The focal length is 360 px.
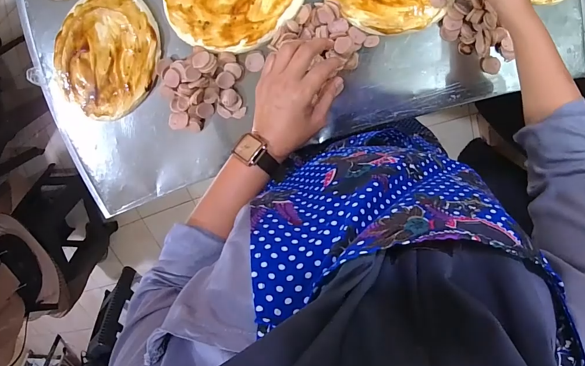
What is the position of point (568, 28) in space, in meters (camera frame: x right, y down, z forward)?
(0.435, -0.265, 0.414)

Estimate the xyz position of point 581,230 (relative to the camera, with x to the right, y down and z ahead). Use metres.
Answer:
(0.241, 0.041, 0.227)

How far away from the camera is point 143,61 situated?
487 mm

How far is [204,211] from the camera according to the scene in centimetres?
40.0

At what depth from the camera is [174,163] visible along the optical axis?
56.5cm

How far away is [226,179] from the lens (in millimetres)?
401

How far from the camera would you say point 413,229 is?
19.5 cm

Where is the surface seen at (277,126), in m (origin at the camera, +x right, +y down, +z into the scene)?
(-0.018, -0.061, 0.391)

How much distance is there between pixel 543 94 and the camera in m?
0.311

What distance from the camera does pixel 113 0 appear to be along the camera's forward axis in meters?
0.445

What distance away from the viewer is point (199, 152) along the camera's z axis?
55.8 centimetres

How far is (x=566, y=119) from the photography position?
286 millimetres
